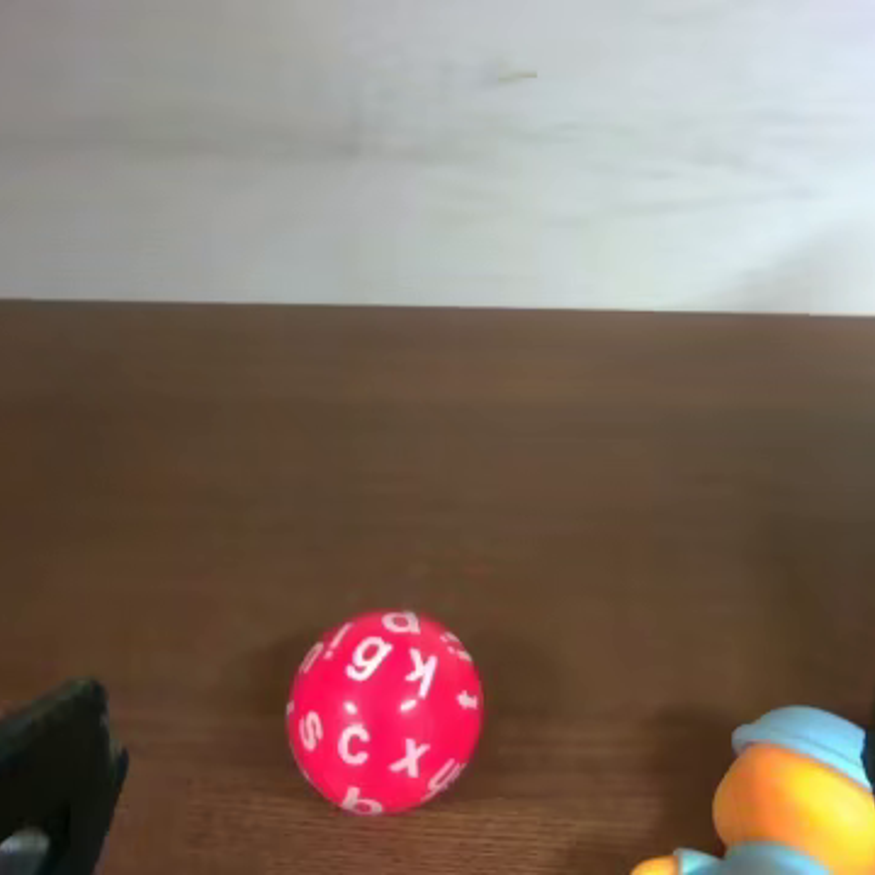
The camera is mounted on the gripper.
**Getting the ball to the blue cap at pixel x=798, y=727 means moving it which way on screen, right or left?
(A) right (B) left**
(A)

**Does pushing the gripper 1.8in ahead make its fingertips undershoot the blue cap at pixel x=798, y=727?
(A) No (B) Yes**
(B)

